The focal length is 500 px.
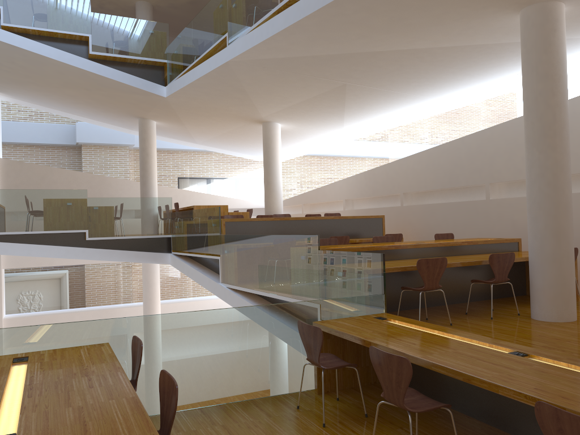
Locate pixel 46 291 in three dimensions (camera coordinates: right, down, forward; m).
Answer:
(-6.51, 1.98, 13.45)

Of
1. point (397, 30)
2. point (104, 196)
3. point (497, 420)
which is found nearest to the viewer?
point (497, 420)

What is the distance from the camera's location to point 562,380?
2.55m

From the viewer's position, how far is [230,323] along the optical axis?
409 centimetres

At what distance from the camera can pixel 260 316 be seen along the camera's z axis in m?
4.19

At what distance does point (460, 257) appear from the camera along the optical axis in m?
6.06

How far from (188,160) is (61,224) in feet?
20.5

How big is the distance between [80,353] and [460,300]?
15.3ft

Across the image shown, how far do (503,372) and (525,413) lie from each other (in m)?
0.76

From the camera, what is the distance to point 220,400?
13.3 ft

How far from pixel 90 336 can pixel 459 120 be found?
7283mm

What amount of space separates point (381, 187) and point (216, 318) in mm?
7318

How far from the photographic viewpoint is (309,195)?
45.0ft

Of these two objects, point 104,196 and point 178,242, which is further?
point 104,196

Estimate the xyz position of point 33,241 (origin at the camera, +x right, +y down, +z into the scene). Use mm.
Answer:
(-4793, 440, 9394)

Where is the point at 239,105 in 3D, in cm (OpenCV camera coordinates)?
(-104, -230, 1026)

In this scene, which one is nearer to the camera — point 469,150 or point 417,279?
point 417,279

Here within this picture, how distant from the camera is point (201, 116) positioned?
11.6 m

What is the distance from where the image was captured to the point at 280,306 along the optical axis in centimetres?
425

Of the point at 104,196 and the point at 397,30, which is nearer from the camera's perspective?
the point at 397,30

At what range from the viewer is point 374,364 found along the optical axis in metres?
2.99

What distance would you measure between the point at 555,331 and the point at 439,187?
15.7ft

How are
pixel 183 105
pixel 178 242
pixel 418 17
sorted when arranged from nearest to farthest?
pixel 418 17
pixel 178 242
pixel 183 105
